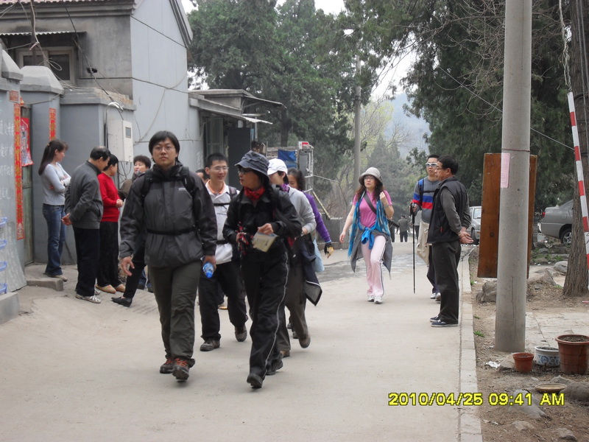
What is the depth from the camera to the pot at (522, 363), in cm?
707.0
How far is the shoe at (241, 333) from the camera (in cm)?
872.0
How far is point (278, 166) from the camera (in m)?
7.930
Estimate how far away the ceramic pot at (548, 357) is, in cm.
745.0
